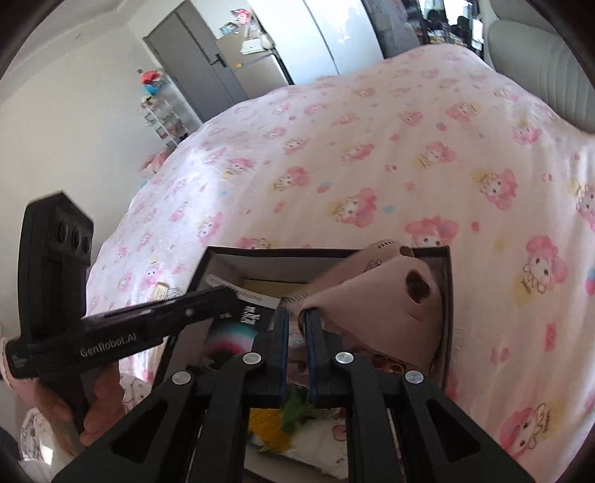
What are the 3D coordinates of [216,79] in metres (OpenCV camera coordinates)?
(-0.861, -1.941, 1.885)

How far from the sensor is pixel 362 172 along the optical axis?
408 millimetres

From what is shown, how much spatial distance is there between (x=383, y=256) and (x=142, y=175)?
246.2 cm

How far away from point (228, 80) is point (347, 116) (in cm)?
215.1

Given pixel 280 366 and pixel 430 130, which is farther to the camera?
pixel 430 130

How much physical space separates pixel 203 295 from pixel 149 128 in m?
2.675

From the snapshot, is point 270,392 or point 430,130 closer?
point 270,392

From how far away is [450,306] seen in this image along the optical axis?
0.486 ft

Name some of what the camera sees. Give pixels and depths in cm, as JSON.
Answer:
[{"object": "pink cloth", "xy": [391, 297], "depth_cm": 14.7}]

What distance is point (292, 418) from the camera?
144 millimetres

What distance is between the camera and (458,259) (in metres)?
0.240

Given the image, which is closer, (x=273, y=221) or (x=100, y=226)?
(x=273, y=221)

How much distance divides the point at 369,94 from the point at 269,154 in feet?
1.392

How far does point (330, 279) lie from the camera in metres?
0.171

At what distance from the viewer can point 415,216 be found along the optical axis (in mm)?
307

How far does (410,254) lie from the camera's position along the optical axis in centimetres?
17.0

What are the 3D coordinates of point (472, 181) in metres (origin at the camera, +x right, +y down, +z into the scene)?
(0.294, -0.120, 0.278)

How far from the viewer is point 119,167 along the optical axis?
5.540ft
